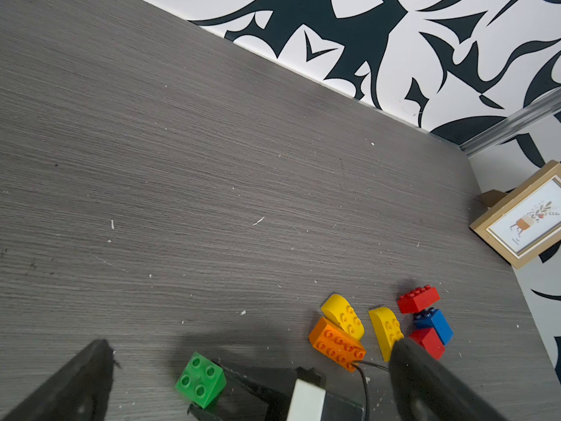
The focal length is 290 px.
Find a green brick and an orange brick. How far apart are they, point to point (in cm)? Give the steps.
Green brick: pixel (202, 380), depth ≈ 25.7 cm
Orange brick: pixel (332, 342), depth ≈ 35.2 cm
Difference in the image plane ≈ 14.4 cm
Depth difference = 35.2 - 25.7 = 9.5 cm
Total distance = sqrt(difference in the image plane^2 + depth difference^2) = sqrt(14.4^2 + 9.5^2) = 17.3 cm
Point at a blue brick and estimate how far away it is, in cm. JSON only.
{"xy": [431, 317], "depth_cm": 44.0}
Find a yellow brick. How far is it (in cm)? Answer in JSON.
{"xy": [338, 312], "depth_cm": 38.4}
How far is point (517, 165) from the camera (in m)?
0.762
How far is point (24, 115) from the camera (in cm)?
33.0
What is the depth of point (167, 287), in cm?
32.0
